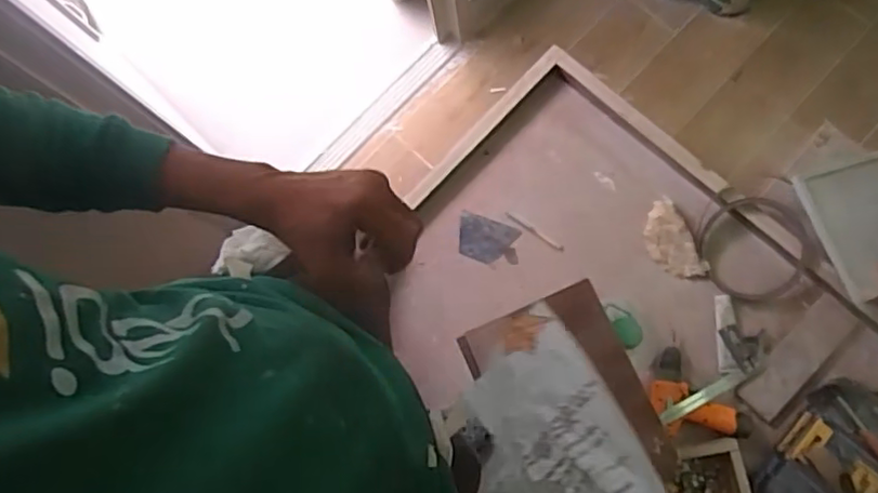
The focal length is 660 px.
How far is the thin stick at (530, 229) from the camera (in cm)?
149.9
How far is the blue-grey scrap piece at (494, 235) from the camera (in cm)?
150.9
